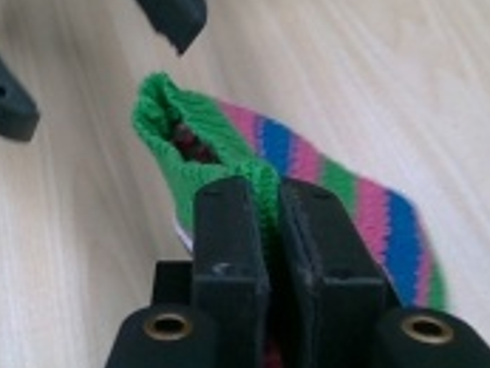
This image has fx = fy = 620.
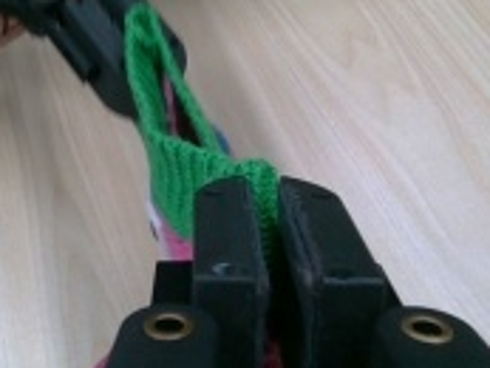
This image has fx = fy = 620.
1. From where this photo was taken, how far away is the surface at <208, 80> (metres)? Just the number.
0.338
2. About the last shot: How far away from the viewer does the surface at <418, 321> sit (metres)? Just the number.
0.072
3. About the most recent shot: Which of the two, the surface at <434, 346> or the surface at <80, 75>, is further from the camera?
surface at <80, 75>
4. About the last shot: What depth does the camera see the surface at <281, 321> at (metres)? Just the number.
0.091
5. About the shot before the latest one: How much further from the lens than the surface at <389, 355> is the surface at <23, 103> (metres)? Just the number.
0.099
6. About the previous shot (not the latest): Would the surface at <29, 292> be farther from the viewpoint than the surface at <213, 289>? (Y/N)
Y
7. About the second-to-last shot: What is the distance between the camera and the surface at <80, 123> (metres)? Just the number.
0.295
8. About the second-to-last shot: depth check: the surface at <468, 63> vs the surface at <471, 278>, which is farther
surface at <468, 63>
